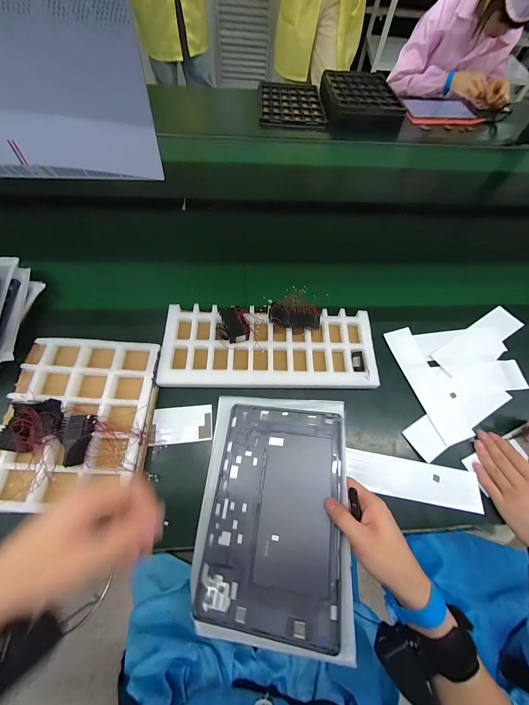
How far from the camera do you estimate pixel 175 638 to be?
402mm

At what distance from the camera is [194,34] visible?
1.361m

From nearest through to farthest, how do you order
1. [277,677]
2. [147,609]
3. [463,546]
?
[277,677], [147,609], [463,546]

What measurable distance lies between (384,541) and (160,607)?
40.0 cm

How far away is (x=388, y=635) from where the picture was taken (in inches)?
11.09

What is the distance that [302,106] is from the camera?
3.024 feet

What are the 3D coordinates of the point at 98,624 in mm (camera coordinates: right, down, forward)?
(-533, 873, 855)

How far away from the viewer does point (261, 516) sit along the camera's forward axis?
1.145 feet

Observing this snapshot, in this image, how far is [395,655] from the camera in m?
0.268

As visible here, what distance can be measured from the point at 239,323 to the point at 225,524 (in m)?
0.301

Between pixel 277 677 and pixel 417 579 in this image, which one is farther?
pixel 277 677

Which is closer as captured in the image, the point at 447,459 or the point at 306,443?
the point at 306,443

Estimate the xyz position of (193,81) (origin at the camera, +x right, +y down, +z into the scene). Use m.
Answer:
(-0.406, -1.550, 1.524)

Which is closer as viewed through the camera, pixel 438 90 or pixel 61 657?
pixel 61 657

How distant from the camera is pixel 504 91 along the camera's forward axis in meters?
0.923

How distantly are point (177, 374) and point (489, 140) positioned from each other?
1.299m

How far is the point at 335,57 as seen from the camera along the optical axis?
1422 mm

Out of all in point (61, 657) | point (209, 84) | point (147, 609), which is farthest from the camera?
point (209, 84)

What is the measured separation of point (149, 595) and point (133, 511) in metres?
0.399

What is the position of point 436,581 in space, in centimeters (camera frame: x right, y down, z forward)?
(32.6, 43.6, 50.6)

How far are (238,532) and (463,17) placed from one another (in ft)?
5.227

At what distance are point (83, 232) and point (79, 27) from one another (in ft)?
1.014

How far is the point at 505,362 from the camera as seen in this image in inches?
20.09
